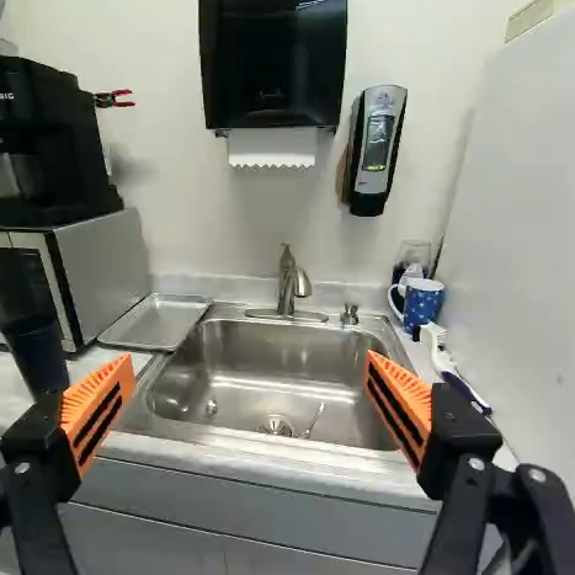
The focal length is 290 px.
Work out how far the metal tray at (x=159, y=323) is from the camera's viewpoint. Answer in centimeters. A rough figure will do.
91 centimeters

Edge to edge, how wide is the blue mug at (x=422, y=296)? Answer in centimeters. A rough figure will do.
15 centimeters

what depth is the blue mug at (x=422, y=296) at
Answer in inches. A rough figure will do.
30 inches

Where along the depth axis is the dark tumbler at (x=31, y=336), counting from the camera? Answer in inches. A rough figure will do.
21 inches

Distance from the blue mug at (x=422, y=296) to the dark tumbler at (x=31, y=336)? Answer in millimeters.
885 millimeters

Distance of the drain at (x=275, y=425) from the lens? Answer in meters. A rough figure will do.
0.80 meters

